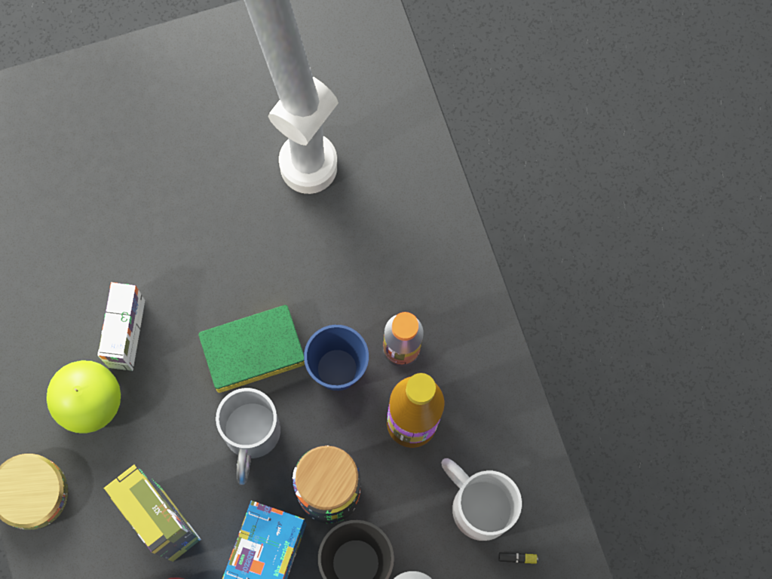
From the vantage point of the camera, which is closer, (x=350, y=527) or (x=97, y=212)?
(x=350, y=527)

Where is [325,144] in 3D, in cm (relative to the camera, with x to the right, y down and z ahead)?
(-7.5, -17.9, 166.4)

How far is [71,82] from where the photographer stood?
171.5 cm

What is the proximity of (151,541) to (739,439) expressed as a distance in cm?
118.9

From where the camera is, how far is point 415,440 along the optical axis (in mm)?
1551

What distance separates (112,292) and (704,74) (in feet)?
4.221

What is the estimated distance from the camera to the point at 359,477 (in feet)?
4.804

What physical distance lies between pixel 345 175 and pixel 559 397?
0.740 meters

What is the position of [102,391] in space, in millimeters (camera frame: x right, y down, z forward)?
(-325, 117, 1545)

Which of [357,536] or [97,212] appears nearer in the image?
[357,536]

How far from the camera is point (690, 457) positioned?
2243mm

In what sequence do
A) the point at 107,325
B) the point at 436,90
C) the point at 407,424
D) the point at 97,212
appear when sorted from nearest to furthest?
the point at 407,424 < the point at 107,325 < the point at 97,212 < the point at 436,90

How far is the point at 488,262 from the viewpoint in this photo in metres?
1.667

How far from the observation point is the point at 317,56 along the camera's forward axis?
68.16 inches

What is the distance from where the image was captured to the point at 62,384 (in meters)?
1.543

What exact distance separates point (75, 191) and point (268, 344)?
31.7 cm

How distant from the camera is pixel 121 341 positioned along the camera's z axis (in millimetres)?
1558
